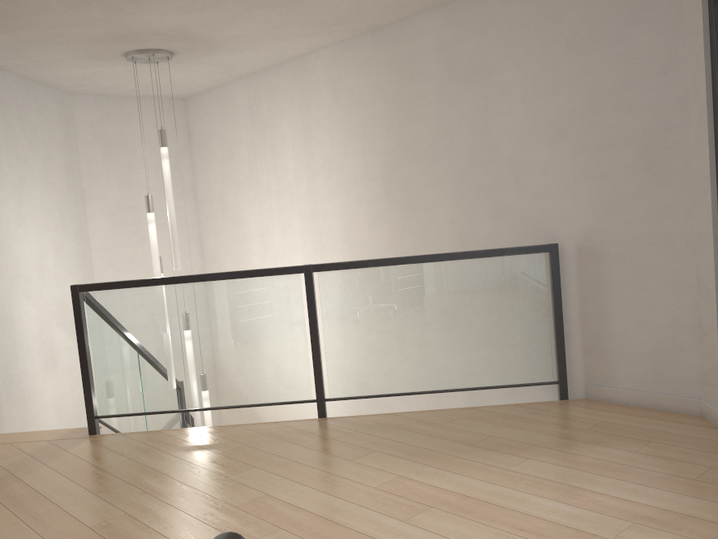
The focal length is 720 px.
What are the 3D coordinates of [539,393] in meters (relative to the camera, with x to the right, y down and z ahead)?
(1.22, 0.84, 4.84)

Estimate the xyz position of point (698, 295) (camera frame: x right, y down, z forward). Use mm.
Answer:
(1873, 145, 3942)

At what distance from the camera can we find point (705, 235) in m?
3.79

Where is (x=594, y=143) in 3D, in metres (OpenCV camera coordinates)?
(1.42, -0.76, 4.32)

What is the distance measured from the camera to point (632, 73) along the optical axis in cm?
409

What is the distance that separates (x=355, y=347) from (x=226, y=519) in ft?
5.43

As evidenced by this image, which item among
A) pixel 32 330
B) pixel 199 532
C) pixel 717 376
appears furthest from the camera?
pixel 32 330

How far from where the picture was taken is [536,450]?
3.72m

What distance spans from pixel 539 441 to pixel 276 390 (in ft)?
5.71

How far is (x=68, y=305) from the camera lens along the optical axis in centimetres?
662

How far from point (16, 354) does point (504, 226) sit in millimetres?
3890

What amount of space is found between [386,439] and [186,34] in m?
3.24

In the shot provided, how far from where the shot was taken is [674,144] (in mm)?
3961

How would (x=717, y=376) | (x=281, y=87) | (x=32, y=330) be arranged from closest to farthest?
(x=717, y=376) < (x=32, y=330) < (x=281, y=87)

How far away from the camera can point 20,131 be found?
19.8ft

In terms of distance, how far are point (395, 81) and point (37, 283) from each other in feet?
11.2

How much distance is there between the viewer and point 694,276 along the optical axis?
397cm

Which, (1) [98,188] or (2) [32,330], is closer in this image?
(2) [32,330]

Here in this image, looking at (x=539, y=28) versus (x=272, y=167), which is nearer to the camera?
(x=539, y=28)

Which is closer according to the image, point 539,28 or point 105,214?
point 539,28

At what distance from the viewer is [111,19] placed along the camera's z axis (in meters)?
4.72

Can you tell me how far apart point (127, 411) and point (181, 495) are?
1.40 m

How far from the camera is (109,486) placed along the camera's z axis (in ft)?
12.4
